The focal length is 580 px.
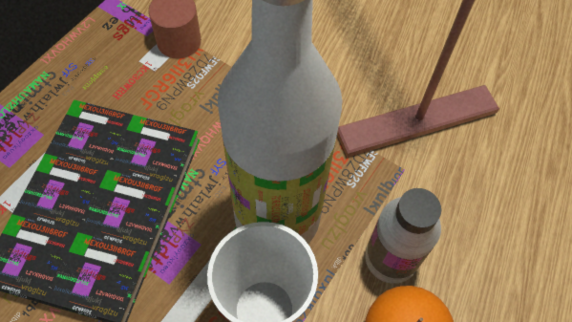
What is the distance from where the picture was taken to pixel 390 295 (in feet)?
1.44

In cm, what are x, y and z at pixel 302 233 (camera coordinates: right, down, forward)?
(1.3, 5.8, 47.0)

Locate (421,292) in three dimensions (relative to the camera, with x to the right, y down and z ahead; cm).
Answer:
(10.2, 9.9, 43.8)

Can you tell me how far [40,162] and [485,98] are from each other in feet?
1.38

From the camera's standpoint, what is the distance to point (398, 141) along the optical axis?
0.56m

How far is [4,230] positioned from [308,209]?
26.0 cm

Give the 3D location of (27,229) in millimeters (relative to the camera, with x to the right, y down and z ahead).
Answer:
(-216, 58, 492)

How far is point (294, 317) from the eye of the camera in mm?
376

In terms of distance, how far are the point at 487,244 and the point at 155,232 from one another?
290mm

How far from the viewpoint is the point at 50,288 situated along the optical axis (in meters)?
0.47

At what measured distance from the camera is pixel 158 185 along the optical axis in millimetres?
513

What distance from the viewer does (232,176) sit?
0.40m

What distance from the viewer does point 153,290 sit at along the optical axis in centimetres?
48.7

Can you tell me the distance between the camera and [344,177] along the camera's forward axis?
540 millimetres

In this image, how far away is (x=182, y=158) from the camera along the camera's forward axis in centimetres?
52.7
